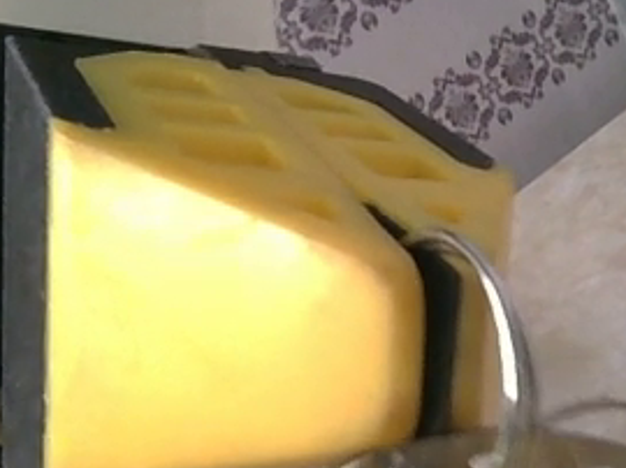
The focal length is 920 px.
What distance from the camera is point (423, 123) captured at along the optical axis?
119 mm

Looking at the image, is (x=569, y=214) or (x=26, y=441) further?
(x=569, y=214)

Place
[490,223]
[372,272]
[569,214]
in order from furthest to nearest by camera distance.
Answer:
[569,214] > [490,223] > [372,272]

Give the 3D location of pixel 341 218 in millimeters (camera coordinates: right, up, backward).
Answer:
(3, 1, -77)

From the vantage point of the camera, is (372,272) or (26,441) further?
(26,441)

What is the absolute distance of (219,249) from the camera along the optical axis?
0.250ft

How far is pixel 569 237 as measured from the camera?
2.110 ft

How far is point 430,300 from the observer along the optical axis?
0.073 m

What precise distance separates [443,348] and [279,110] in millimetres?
45

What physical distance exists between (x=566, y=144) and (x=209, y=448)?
2.556 feet

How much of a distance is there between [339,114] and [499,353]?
0.155 feet

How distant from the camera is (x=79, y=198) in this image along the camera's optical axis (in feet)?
0.268

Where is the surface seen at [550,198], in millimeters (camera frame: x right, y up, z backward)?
(186, 28, -709)

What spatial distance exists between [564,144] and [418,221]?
0.766m

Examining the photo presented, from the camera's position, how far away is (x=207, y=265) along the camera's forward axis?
0.251ft

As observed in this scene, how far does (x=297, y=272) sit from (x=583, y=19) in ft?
2.542

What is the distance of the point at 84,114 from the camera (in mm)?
89

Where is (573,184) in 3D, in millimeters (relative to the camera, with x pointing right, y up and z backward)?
(203, 39, -704)

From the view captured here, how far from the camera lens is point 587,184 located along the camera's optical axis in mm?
691

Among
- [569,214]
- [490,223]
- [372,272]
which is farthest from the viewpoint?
[569,214]

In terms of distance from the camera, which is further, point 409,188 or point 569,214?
point 569,214

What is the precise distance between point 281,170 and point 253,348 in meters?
0.019

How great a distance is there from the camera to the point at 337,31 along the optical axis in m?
0.738
